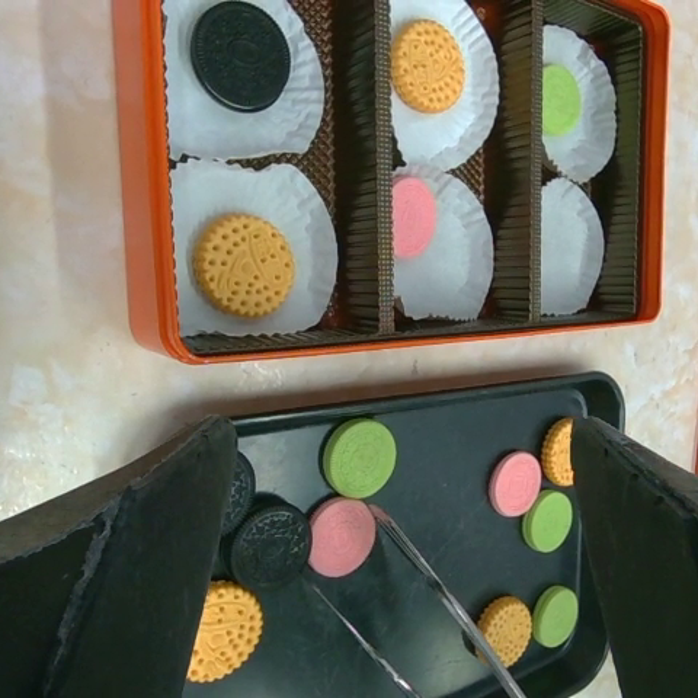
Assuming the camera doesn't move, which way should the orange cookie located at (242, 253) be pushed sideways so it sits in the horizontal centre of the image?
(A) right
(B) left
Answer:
A
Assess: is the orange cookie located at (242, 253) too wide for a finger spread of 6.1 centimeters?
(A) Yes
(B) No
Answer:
B
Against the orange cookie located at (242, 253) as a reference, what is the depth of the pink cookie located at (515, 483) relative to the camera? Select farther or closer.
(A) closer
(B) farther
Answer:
B
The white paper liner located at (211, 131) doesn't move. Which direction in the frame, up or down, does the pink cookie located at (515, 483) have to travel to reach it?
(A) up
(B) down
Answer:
A
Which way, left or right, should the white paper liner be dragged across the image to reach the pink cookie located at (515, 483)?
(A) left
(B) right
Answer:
B
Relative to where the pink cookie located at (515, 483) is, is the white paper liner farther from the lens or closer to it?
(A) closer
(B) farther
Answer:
A
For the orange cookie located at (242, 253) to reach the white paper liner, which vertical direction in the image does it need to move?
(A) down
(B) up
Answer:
B
